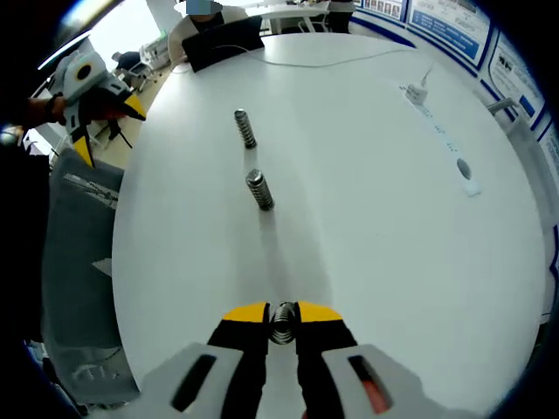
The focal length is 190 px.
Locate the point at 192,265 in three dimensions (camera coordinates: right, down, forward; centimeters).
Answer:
(-9.9, 5.4, 17.9)

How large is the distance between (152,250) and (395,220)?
0.29 meters

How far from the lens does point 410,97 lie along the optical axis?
0.23 meters

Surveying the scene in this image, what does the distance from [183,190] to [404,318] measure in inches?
11.84

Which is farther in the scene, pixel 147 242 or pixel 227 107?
pixel 227 107

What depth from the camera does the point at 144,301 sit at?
16.7 centimetres

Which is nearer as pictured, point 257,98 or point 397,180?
point 397,180

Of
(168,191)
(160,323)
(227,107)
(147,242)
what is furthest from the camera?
(227,107)

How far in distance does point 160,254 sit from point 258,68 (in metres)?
0.41

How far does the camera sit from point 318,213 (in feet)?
0.61

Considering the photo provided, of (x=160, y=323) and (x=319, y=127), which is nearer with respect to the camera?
(x=160, y=323)

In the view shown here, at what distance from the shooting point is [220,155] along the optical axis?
0.23 m

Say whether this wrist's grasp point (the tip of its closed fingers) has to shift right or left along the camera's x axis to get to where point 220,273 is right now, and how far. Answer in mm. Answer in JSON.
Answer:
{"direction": "left", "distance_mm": 68}

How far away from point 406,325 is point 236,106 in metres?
0.39

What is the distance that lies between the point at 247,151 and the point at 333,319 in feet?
0.69

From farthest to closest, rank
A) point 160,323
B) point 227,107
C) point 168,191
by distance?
point 227,107
point 168,191
point 160,323

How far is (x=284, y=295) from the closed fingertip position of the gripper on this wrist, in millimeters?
39

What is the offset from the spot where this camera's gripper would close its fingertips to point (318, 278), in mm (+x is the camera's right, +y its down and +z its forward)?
(29, -4, 39)

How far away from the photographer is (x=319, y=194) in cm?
19.3

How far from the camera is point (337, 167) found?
0.20 metres

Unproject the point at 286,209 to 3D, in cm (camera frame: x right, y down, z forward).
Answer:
(0.4, -0.8, 19.1)

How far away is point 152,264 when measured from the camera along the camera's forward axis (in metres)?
0.18

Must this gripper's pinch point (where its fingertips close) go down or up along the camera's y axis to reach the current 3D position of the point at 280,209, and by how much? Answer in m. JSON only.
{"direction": "up", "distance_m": 0.068}

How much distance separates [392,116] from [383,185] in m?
0.15

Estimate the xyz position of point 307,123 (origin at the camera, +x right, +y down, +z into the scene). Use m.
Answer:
(0.035, -0.129, 0.231)

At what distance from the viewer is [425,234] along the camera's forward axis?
0.541 feet

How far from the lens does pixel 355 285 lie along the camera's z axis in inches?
6.24
